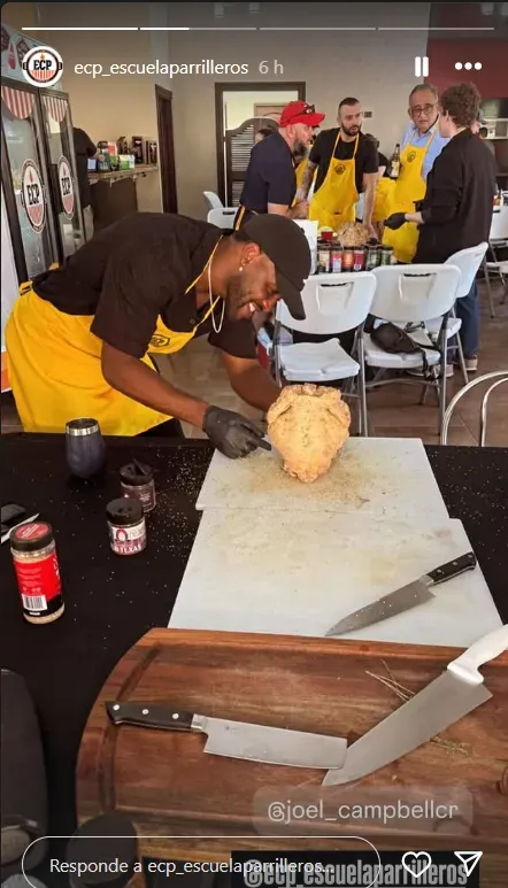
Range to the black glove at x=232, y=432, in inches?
76.1 inches
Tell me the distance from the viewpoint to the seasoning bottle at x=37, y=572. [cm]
141.9 centimeters
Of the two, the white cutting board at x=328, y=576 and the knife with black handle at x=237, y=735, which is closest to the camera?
the knife with black handle
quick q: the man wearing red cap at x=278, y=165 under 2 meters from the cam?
no
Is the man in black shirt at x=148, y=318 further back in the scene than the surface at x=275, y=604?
yes
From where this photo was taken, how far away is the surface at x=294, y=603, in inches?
59.4 inches
